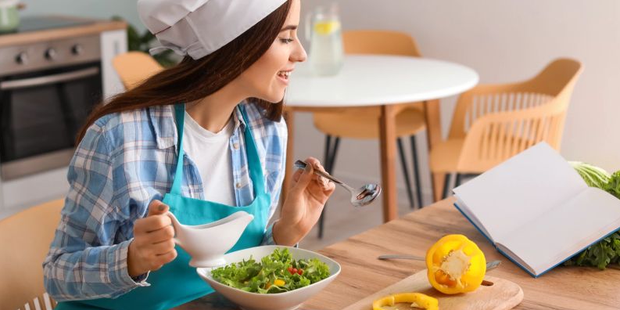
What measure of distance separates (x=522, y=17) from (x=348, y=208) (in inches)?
50.4

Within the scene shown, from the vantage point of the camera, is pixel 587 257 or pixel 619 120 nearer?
pixel 587 257

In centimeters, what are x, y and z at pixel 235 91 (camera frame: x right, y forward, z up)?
(-14, 167, 12)

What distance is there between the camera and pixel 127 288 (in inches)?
57.9

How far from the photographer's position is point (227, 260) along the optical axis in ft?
4.65

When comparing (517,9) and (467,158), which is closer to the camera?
(467,158)

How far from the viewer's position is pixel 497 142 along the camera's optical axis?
3.30m

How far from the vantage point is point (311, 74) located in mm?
3507

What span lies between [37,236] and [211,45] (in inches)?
21.0

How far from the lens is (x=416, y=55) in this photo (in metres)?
4.20

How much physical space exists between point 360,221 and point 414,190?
1.65ft

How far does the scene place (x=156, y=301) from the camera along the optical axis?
1.61 meters

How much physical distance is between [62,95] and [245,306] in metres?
3.29

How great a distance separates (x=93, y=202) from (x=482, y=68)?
9.70ft

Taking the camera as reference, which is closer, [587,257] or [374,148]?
[587,257]

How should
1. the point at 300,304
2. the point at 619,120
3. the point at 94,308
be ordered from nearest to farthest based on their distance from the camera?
the point at 300,304, the point at 94,308, the point at 619,120

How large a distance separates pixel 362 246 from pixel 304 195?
5.8 inches

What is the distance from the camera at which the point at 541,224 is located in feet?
5.27

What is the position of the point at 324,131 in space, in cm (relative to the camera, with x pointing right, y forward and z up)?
(7, 387, 11)

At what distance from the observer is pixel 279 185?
1.85 m

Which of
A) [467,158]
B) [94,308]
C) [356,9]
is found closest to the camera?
[94,308]

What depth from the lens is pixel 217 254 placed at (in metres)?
1.37

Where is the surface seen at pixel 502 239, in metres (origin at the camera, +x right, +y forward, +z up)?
(0.35, 1.60, -0.16)
